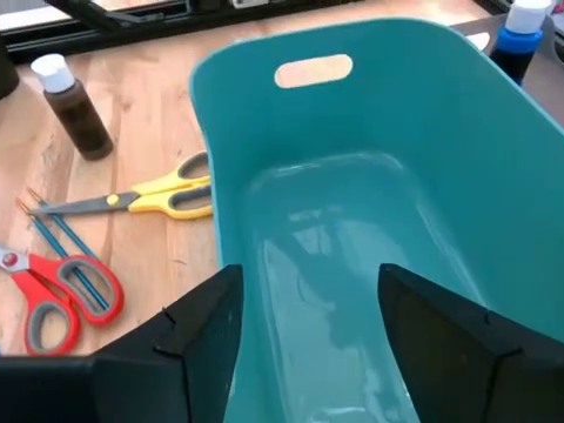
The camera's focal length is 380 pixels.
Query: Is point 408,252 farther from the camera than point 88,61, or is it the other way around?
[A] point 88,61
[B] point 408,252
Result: [A]
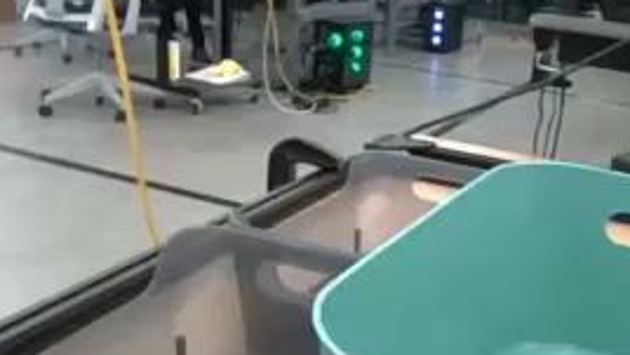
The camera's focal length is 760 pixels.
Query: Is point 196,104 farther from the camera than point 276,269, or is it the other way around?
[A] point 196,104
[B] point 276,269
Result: [A]
